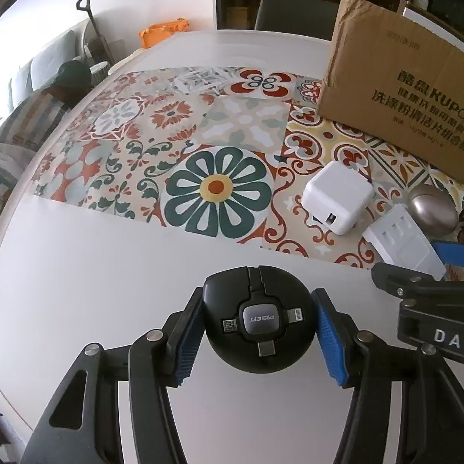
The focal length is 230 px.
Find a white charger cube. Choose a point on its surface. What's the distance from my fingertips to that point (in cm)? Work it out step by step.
Where the fingertips would meet: at (259, 294), depth ≈ 13.1 cm
White charger cube: at (336, 196), depth ≈ 15.0 cm
Ahead = object depth - fingertip depth = 15.0 - 13.1 = 1.9 cm
Right of the fingertips ≈ 5.4 cm
Down from the fingertips ≈ -6.3 cm
Straight-line distance = √(ahead² + right² + down²) = √(1.9² + 5.4² + (-6.3)²) = 8.5 cm
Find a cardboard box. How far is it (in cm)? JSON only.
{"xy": [395, 83], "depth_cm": 14.8}
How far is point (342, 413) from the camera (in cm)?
11.4
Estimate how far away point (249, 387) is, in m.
0.122
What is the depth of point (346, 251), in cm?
16.4
